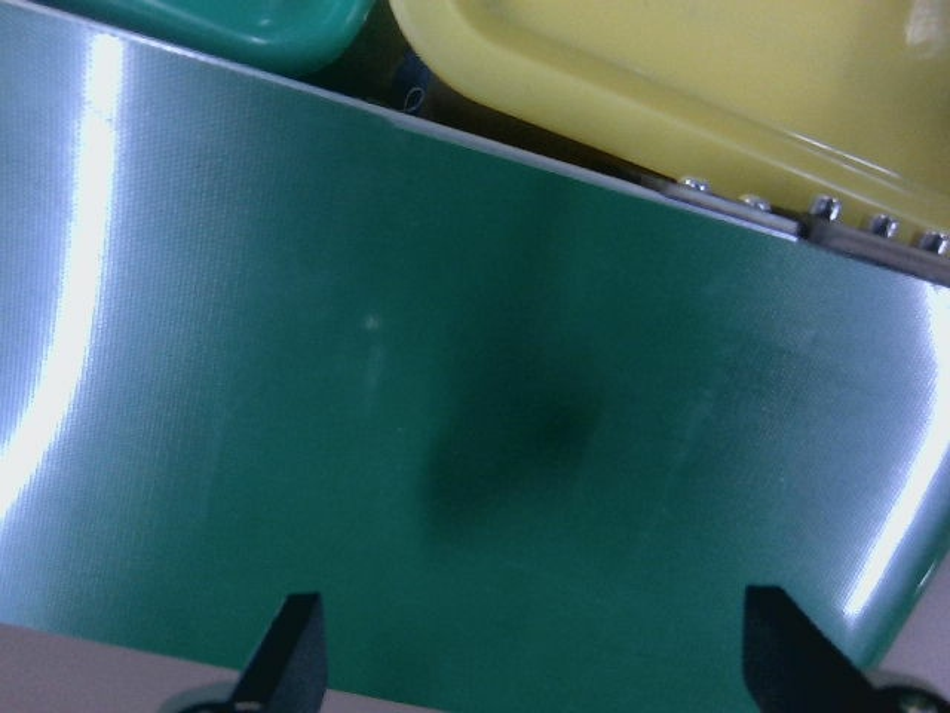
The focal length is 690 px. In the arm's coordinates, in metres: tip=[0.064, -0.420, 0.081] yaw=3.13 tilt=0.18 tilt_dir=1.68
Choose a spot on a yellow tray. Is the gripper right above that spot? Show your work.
Yellow tray: at (787, 103)
Spot straight below the gripper: (521, 553)
Gap right in the picture ≈ 0.086 m
Gap up in the picture ≈ 0.112 m
Picture right, in the arm's axes = (cos(yaw), sin(yaw)) = (cos(3.13), sin(3.13)) = (-1.000, 0.012)
Picture up, in the arm's axes = (-sin(yaw), cos(yaw)) = (-0.012, -1.000)
Move = gap right · picture right + gap up · picture up = 0.086 · (-1.000, 0.012) + 0.112 · (-0.012, -1.000) = (-0.087, -0.111) m
Goal = tip + move = (0.064, -0.420) + (-0.087, -0.111) = (-0.023, -0.531) m
Distance to move = √((-0.087)² + (-0.111)²) = 0.141 m
Lined up (within 0.02 m)? 0.141 ≥ 0.02, so no
